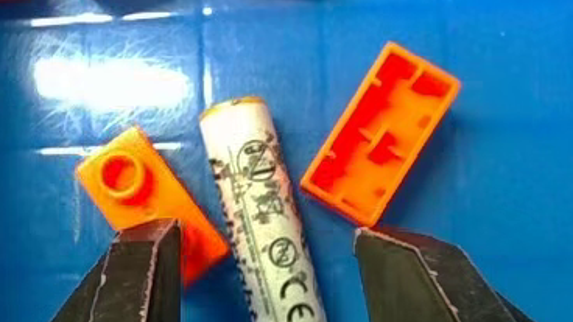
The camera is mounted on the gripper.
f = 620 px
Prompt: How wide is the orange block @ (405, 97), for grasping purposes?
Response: Approx. 15 mm

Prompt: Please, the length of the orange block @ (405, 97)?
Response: Approx. 32 mm

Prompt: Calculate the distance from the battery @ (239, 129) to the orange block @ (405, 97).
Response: Approx. 32 mm

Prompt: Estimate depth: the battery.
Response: Approx. 117 mm

